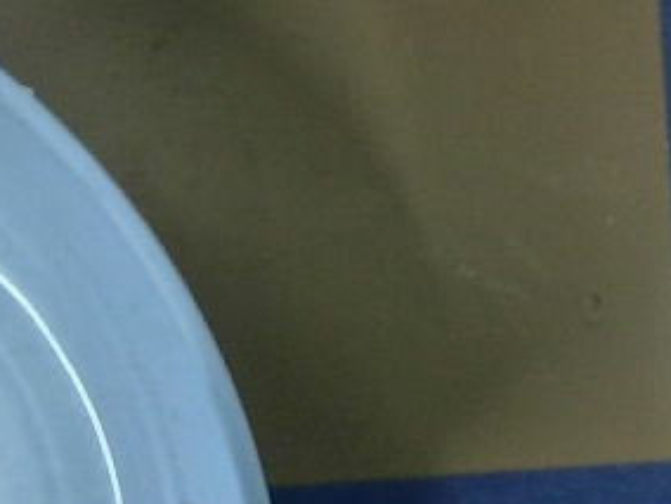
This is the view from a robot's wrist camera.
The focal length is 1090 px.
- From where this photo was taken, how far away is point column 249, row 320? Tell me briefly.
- Maybe 18.8cm.
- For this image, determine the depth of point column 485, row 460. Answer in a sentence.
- That's 19.2cm.
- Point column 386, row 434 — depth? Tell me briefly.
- Looks like 19.1cm.
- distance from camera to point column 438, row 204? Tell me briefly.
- Roughly 18.6cm.
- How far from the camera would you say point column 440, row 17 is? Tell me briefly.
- Maybe 18.2cm.
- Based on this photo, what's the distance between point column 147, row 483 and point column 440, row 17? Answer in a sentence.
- It's about 8.8cm.
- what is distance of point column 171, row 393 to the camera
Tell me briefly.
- 15.4cm.
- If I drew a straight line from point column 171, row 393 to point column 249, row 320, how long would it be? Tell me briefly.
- Estimated: 3.6cm.
